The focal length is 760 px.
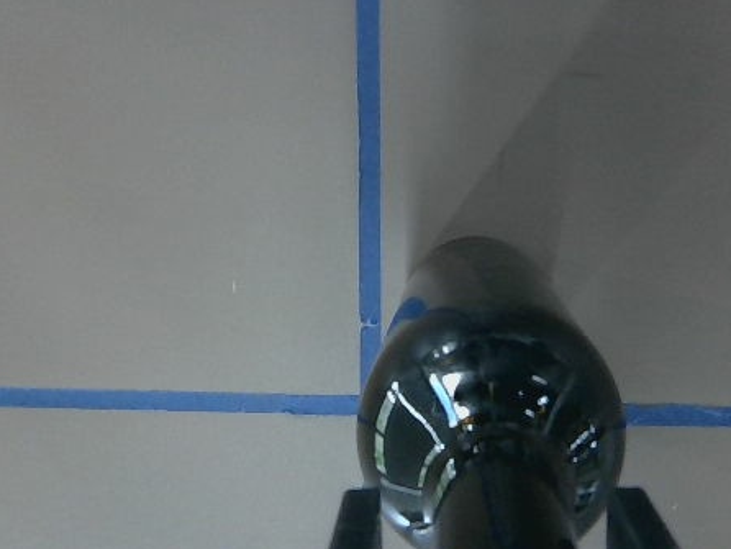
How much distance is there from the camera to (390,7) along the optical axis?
12.77 inches

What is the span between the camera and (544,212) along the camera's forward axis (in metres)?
0.33

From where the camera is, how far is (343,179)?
1.122 ft

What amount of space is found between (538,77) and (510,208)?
5.9cm

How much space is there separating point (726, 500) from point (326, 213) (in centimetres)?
23.3

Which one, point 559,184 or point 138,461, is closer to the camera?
point 559,184

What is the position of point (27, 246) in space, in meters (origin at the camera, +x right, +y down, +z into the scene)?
(-0.156, -0.013, 0.366)

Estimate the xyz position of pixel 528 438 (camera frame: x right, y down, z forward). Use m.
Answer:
(0.037, 0.037, 0.169)

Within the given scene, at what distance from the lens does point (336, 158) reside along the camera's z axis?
0.34m

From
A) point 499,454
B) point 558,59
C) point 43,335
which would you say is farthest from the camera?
point 43,335

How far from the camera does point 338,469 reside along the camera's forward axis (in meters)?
0.37

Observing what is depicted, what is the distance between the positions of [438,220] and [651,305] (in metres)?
0.10

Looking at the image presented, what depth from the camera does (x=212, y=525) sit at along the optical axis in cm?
38.4

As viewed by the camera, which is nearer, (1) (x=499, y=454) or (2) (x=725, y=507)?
(1) (x=499, y=454)

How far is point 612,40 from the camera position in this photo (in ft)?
1.03

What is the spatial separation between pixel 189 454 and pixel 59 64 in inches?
7.45

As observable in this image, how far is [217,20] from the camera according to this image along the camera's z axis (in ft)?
1.10

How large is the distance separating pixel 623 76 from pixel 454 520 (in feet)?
0.78

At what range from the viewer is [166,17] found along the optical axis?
0.34m

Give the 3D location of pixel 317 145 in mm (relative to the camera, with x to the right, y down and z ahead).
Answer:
(-21, -58, 340)

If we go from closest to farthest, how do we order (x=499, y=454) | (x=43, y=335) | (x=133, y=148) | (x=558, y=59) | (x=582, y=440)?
(x=499, y=454) → (x=582, y=440) → (x=558, y=59) → (x=133, y=148) → (x=43, y=335)

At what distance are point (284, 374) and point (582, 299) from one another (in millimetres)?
144

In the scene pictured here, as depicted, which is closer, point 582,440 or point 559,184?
point 582,440
